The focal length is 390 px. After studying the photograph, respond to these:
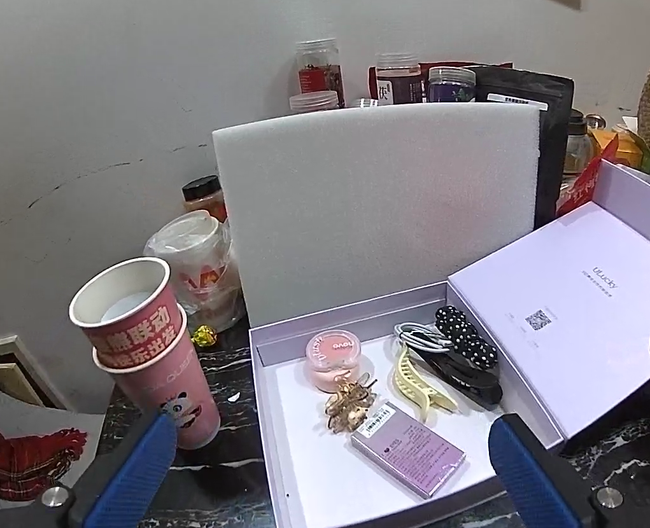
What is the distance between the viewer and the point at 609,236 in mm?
347

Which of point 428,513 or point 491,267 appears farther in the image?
point 491,267

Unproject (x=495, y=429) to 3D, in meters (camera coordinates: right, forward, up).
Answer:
(0.051, 0.101, -0.048)

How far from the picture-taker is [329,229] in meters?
0.411

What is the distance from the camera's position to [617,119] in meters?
0.588

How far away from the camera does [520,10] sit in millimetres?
483

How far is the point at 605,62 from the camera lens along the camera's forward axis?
0.529 m

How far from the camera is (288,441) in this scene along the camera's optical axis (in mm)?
331

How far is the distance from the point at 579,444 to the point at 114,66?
2.455ft

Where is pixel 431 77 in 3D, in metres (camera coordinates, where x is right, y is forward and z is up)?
(0.128, 0.430, 0.231)

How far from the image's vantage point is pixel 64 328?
697mm

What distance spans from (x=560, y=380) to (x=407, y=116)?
276 millimetres

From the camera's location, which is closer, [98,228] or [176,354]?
[176,354]

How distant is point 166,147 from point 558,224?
55.5cm

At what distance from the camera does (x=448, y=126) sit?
35.9cm

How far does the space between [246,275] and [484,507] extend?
1.116 ft

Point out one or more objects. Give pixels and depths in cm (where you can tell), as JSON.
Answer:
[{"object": "round pink plastic jar", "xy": [334, 356], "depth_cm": 37.3}, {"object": "flat purple card packet", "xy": [407, 448], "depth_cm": 29.2}, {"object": "black polka-dot fabric clip", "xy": [465, 347], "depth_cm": 34.2}, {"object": "shallow lilac cardboard box", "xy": [289, 499]}, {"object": "coiled grey cable", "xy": [414, 335]}]

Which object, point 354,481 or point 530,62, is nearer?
point 354,481
